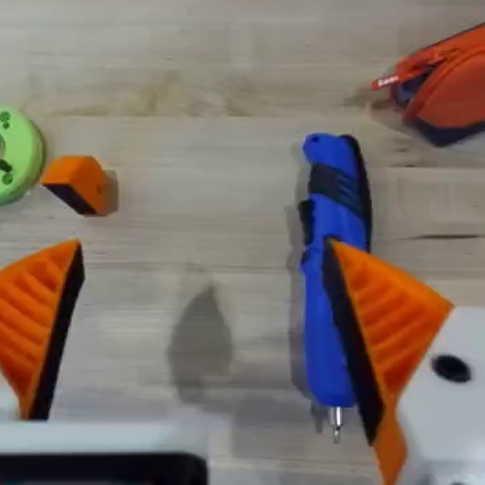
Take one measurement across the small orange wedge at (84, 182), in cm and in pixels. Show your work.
Real size ≈ 4.0 cm
Edge pixels: (68, 203), (99, 164)
Size in the image = √((99 − 68)² + (203 − 164)²) = 50 px
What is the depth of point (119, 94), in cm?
45.5
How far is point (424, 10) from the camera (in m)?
0.448
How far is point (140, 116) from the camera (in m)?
0.448
